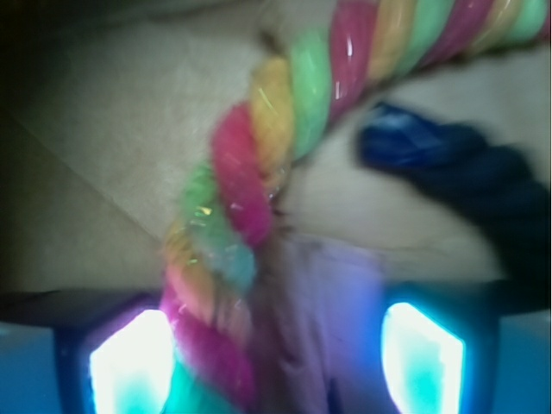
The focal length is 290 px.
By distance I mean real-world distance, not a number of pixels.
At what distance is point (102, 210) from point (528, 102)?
0.412 feet

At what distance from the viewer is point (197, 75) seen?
0.08 meters

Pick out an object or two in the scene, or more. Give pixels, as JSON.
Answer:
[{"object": "navy blue rope", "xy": [466, 172]}, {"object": "multicolored rope", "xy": [249, 180]}]

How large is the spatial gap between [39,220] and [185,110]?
5.3 cm

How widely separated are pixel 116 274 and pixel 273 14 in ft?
0.27

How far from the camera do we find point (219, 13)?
7.2 centimetres

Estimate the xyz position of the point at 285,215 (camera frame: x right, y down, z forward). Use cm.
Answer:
(0.6, 0.1, 8.0)

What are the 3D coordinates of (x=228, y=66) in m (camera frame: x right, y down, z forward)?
(-0.009, -0.039, 0.076)

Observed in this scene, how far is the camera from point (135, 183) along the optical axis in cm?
8.0

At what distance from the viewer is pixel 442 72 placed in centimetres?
7.6

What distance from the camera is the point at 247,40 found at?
7.5cm

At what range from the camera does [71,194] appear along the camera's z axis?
8.0cm

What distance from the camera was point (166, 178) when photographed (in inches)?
3.14

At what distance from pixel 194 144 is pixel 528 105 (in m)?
0.10

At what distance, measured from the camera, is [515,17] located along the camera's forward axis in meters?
0.06
